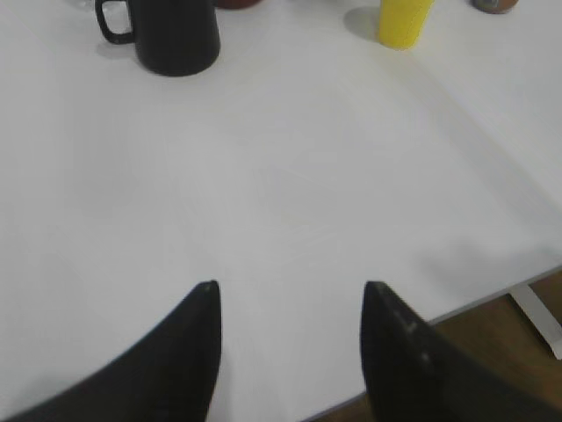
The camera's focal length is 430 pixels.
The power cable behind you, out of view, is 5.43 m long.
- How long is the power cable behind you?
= The power cable is 5.43 m long.
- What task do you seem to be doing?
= Perhaps reaching for items on a table.
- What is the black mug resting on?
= The black mug is on the white tabletop.
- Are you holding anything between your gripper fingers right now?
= No, nothing is held.
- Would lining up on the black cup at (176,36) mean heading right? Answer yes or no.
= No
